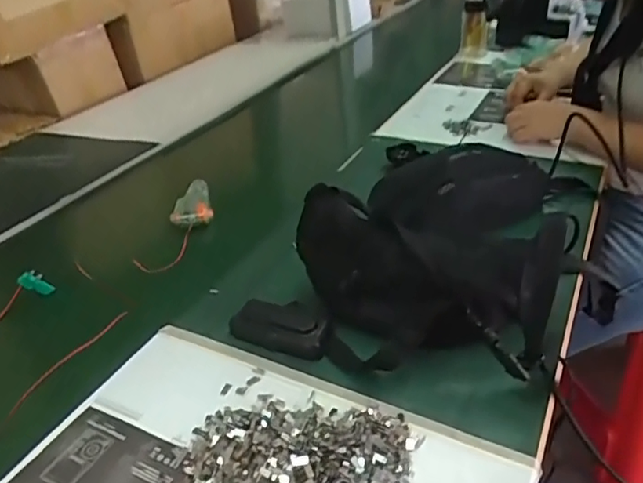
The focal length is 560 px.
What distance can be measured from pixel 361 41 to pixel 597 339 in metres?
1.318

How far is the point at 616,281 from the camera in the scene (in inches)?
36.66

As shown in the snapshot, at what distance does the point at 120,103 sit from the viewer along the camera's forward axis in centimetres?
154.8

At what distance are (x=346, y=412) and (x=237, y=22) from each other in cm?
186.4

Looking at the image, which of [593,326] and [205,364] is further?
[593,326]

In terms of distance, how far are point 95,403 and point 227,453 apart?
0.156 m

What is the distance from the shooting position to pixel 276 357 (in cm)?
57.1

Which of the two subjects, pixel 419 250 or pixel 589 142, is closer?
pixel 419 250

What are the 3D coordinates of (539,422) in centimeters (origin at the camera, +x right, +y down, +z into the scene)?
(19.6, 16.2, 50.1)

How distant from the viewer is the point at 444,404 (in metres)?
0.518

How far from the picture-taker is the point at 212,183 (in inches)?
107.33

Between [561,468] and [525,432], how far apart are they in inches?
31.16

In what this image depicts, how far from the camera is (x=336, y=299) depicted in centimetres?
60.5

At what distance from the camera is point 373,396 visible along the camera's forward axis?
522 millimetres

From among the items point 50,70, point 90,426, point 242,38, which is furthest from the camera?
point 242,38

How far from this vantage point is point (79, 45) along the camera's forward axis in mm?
1512

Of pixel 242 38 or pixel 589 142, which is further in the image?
pixel 242 38

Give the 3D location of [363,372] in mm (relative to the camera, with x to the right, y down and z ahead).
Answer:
(41, 127, 542)

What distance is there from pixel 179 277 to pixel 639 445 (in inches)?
38.34

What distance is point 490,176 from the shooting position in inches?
28.42

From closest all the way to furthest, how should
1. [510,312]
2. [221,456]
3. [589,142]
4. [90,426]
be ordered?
[221,456] → [90,426] → [510,312] → [589,142]

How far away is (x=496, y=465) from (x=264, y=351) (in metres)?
0.246

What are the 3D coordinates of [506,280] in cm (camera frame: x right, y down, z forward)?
(18.4, 3.9, 55.5)
